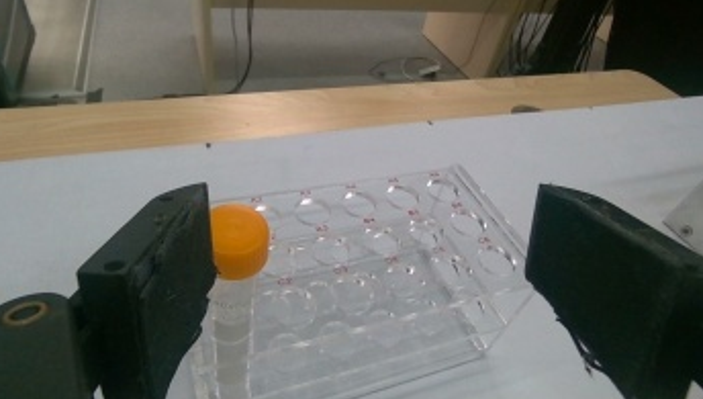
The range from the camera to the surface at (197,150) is 33.3 centimetres.
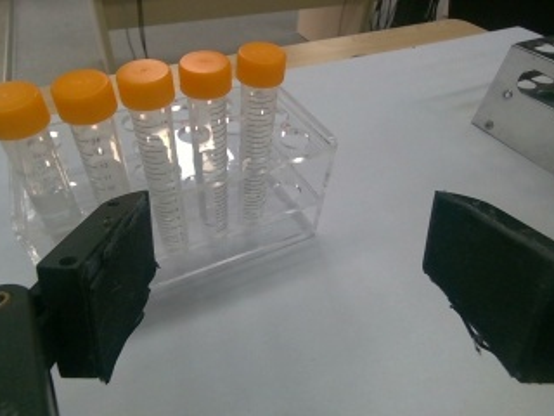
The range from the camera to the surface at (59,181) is 14.1 centimetres.
